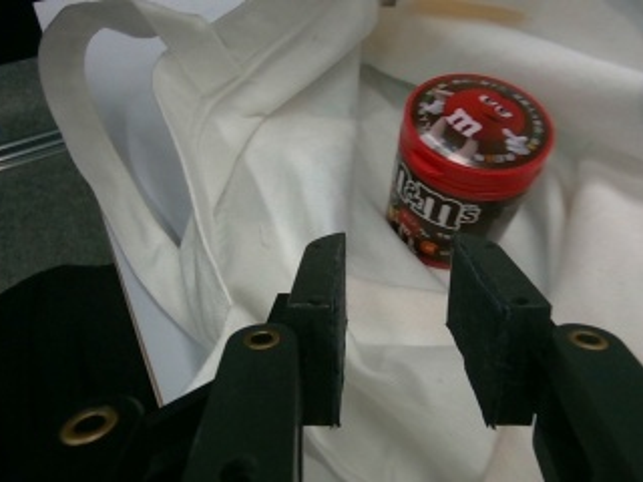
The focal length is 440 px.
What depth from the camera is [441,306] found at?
0.19 meters

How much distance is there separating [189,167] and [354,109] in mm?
105

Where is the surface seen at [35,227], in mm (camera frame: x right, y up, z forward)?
(-646, 30, 1051)

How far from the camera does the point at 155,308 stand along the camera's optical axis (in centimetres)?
21.8

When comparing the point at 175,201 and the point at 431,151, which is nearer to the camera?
the point at 431,151

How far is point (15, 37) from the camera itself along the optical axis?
44.27 inches

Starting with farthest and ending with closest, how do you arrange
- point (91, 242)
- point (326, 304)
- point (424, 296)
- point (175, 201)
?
1. point (91, 242)
2. point (175, 201)
3. point (424, 296)
4. point (326, 304)

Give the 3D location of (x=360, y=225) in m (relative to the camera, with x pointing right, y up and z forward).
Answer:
(0.021, 0.008, 0.227)

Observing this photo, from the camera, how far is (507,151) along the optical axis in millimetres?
168

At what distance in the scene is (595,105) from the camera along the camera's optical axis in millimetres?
202

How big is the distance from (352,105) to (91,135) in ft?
0.54

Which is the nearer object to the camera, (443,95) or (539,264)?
(443,95)

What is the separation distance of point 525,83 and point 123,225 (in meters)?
0.23

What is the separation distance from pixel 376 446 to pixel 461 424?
3.3 centimetres

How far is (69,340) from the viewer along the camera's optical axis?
0.31 metres

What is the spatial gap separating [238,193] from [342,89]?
9.9cm

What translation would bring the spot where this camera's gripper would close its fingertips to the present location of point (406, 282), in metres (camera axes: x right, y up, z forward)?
(0.022, -0.013, 0.097)

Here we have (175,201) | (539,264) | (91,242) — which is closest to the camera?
(539,264)

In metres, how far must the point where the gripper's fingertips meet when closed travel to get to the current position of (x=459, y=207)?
0.08

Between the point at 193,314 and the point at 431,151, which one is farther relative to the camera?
the point at 193,314

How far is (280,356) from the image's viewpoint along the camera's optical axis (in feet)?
0.22

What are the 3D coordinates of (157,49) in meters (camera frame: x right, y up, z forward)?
(-0.121, 0.144, 0.337)

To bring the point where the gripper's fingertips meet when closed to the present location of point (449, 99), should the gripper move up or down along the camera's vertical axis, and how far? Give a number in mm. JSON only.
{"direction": "up", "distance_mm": 68}

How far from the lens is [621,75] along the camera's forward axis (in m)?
0.20

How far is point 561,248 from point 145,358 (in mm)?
205

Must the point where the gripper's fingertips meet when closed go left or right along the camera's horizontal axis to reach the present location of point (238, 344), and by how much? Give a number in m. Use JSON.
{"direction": "left", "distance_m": 0.033}

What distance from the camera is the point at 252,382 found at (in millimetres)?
62
